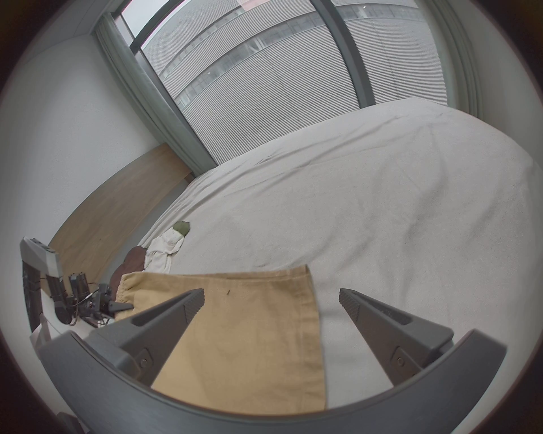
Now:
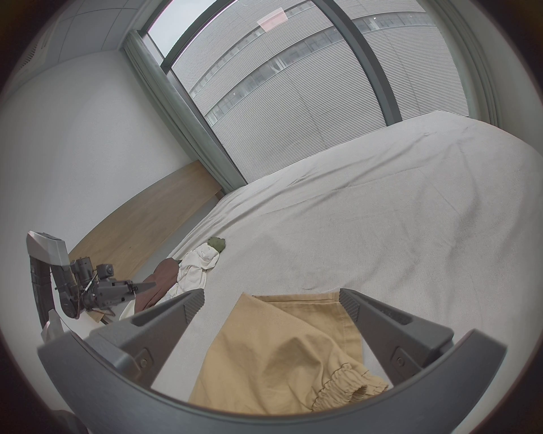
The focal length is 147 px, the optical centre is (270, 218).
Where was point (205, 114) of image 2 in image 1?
[177, 94]
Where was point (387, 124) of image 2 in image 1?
[360, 107]
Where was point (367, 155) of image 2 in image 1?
[334, 135]
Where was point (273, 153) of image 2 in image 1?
[243, 134]
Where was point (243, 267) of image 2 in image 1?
[204, 248]
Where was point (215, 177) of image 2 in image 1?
[184, 160]
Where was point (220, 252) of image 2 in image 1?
[184, 235]
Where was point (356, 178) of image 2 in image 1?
[318, 157]
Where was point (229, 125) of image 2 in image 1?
[198, 106]
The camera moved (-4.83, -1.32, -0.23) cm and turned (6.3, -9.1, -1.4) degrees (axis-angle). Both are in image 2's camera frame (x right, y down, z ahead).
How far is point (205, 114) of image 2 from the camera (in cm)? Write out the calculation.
Same point in image 1: (177, 94)
Lens distortion: too large to triangulate
Depth by eye ≈ 116.0 cm
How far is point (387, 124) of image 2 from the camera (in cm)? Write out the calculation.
Same point in image 1: (360, 107)
Lens distortion: too large to triangulate
Depth by eye ≈ 76.6 cm
